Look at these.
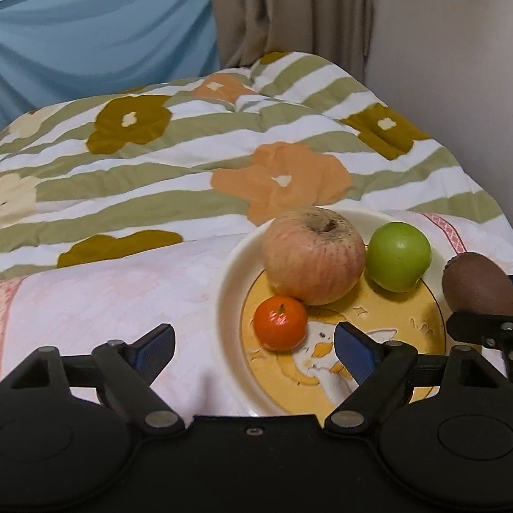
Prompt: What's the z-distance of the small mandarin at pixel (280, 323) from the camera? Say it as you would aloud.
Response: twenty centimetres

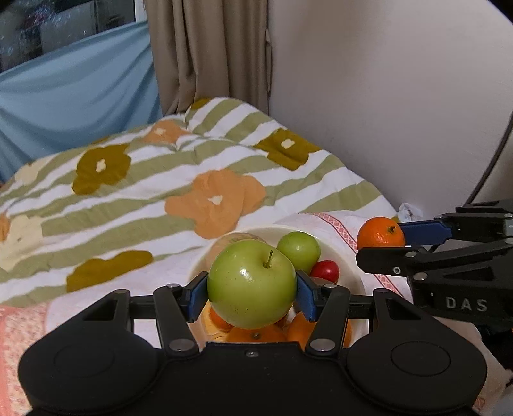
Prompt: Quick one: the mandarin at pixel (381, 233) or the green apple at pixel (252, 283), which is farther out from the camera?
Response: the mandarin

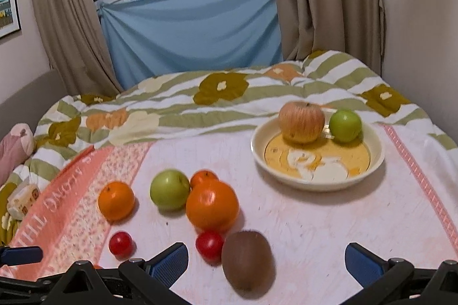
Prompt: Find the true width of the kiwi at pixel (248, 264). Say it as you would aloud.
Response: five centimetres

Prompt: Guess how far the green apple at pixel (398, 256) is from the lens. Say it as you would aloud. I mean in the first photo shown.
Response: twenty-one centimetres

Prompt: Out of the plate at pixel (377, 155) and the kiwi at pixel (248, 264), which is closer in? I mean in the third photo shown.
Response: the kiwi

